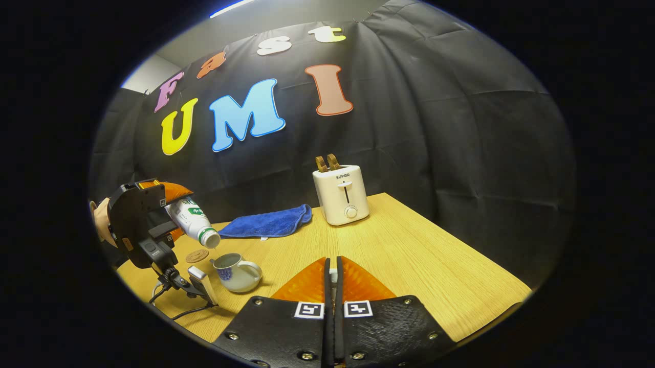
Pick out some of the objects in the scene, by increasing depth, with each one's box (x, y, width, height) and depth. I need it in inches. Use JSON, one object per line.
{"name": "white mug", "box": [210, 253, 53, 39], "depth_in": 7.3}
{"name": "white toaster", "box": [313, 165, 56, 60], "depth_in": 16.2}
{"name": "blue towel", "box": [219, 204, 93, 34], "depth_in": 18.4}
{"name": "blue letter M", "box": [209, 79, 76, 73], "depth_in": 22.6}

